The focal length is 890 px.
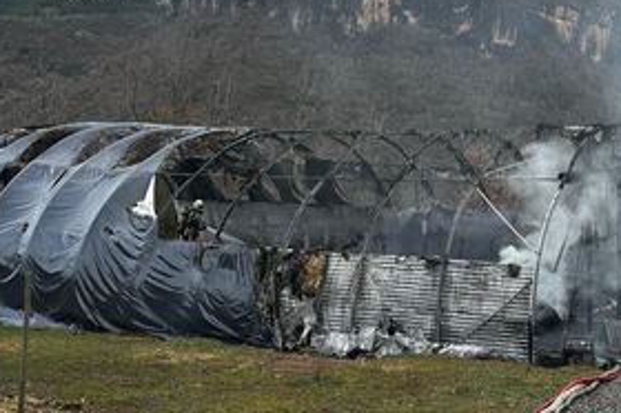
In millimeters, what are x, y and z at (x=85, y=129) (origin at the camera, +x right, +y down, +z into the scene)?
(-5507, -1916, 22608)

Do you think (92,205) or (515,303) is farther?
(92,205)

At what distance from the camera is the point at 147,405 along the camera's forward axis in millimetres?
10785

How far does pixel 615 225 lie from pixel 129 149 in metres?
11.2

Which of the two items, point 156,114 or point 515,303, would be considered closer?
point 515,303

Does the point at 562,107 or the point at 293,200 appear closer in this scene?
the point at 293,200

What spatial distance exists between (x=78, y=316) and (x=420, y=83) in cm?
4996

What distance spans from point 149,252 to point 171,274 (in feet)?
2.54

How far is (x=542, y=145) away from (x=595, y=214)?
1968 millimetres

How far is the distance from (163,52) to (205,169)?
5489 centimetres

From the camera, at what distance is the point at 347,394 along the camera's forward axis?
37.1 ft

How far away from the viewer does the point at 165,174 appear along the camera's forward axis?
20.4 m

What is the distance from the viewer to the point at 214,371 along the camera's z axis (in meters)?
13.5

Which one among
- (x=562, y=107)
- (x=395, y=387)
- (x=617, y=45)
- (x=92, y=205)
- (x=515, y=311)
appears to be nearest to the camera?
(x=395, y=387)

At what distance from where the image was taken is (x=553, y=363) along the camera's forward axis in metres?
13.7

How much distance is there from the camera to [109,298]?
18.2 metres

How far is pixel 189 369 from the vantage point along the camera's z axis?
13625mm

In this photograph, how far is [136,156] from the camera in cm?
2363

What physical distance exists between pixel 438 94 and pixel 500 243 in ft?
148

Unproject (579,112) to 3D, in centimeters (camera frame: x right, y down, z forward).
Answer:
(1513, -527, 4842)

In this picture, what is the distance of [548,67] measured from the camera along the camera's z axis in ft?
211

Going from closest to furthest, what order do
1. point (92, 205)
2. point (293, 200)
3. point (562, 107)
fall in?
point (92, 205) < point (293, 200) < point (562, 107)

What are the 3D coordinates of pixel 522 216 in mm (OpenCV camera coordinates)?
(4574, 224, 18866)
